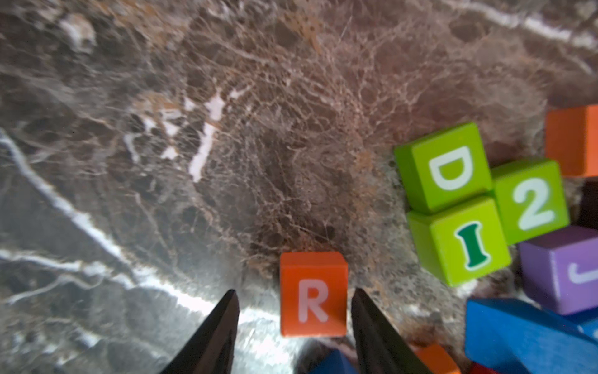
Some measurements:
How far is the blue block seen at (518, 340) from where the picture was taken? 9.6 cm
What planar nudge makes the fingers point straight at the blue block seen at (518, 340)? right 10.3 cm, then down 1.6 cm
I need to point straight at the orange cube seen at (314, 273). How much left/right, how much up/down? right 0.9 cm, then up 1.5 cm
